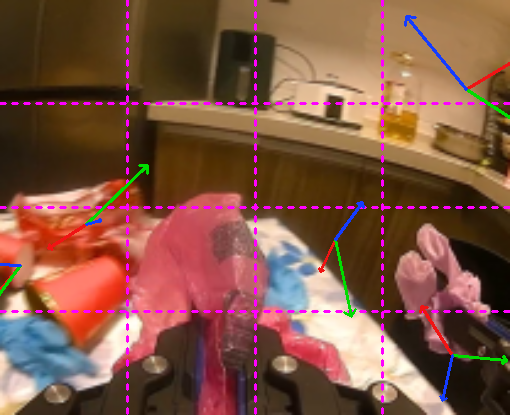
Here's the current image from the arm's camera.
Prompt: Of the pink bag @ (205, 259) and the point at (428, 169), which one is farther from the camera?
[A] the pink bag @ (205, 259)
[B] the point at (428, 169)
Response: B

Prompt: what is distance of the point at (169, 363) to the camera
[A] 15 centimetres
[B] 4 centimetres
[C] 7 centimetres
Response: C

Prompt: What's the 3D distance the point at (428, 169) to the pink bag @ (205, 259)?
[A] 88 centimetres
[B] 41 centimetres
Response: A

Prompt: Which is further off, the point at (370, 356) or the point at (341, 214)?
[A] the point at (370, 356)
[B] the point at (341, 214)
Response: B

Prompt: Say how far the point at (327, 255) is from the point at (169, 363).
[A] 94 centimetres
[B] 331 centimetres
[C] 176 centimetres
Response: A

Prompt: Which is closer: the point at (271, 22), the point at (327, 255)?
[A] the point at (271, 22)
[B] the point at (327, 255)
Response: B

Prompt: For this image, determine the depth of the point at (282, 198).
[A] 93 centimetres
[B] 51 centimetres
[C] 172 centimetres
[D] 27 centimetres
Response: A

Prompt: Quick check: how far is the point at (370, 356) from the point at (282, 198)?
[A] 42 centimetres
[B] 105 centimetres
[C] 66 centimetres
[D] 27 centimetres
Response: C

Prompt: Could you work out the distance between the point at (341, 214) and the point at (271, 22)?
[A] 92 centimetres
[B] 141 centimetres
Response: A

